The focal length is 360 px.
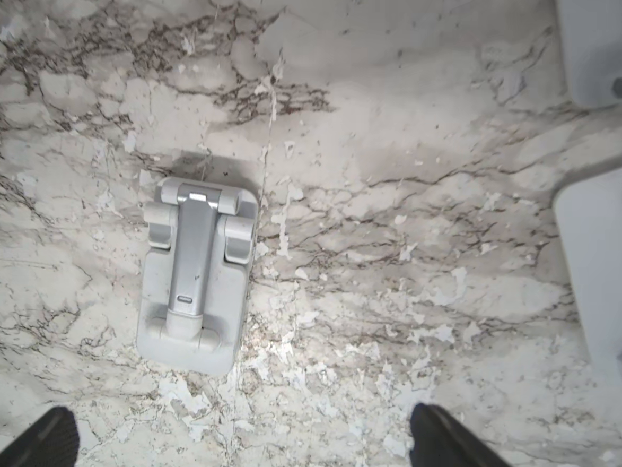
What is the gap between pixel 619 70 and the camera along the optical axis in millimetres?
211

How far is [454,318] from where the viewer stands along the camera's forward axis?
0.24m

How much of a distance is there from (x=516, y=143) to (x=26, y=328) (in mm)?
342

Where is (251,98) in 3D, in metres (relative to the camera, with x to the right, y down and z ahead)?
(-0.036, -0.074, 0.207)

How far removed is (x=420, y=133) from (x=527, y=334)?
129 millimetres

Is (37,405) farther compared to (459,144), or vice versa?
(37,405)

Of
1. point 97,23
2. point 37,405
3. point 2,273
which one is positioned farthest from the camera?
point 37,405

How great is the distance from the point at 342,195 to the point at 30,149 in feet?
0.68

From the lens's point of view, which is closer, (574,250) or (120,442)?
(574,250)

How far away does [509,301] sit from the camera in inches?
9.47

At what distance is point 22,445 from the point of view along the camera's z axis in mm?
68

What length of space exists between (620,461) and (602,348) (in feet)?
0.25

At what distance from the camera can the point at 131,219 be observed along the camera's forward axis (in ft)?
0.72

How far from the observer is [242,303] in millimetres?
217

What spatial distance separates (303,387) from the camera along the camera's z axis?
25.0 centimetres

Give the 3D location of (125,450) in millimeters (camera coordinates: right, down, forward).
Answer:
(-146, 160, 259)

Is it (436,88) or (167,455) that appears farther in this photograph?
(167,455)

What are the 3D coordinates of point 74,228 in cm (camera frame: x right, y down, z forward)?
(-16.3, -0.3, 21.8)

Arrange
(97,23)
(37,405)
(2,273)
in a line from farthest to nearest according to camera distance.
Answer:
(37,405) → (2,273) → (97,23)

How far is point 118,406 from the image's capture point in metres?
0.25

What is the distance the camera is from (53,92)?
0.20 meters

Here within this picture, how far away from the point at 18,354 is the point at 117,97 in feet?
0.67

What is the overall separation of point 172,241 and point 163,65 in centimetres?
9.9
